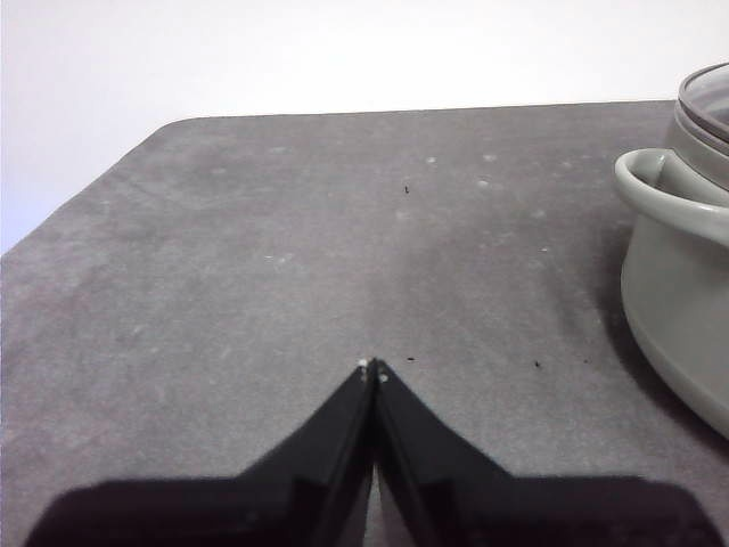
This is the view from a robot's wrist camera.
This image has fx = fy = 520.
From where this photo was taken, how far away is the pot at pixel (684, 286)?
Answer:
24.3 cm
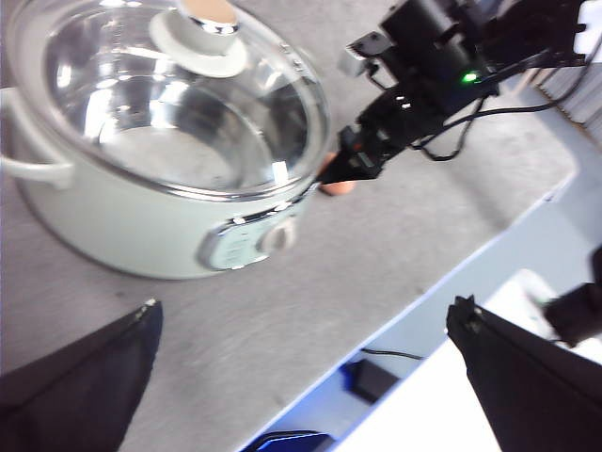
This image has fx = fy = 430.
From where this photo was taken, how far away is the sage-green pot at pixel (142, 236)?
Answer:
30.9 cm
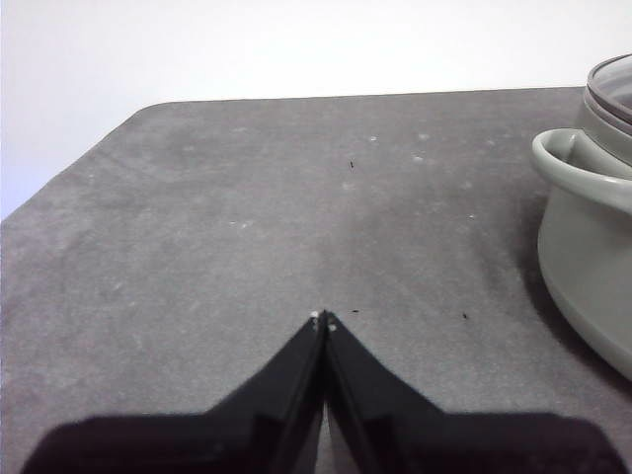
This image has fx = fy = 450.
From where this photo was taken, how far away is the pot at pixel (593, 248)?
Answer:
24.2 cm
